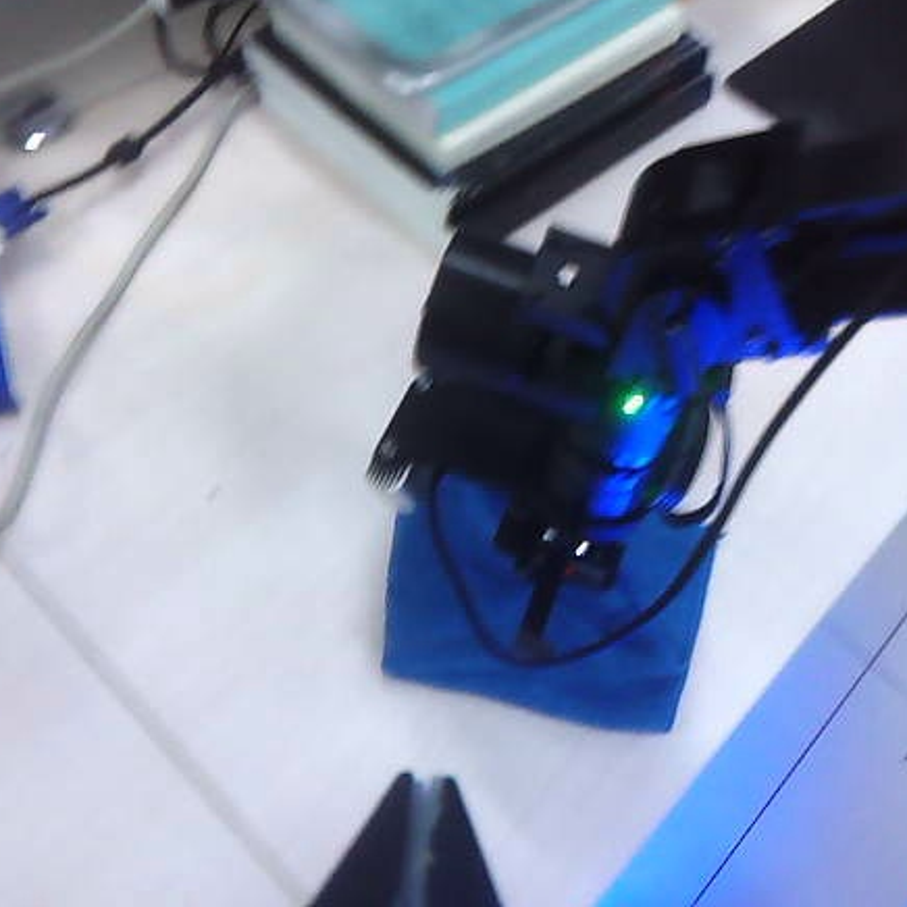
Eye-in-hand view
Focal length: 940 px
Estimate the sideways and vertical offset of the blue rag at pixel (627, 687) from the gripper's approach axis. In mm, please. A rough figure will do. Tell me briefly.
Go 63 mm right and 279 mm down.
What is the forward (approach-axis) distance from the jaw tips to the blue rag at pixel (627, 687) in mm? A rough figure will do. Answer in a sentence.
Ignoring sideways offset, the blue rag at pixel (627, 687) is ahead of the fingertips along the gripper's axis by 290 mm.
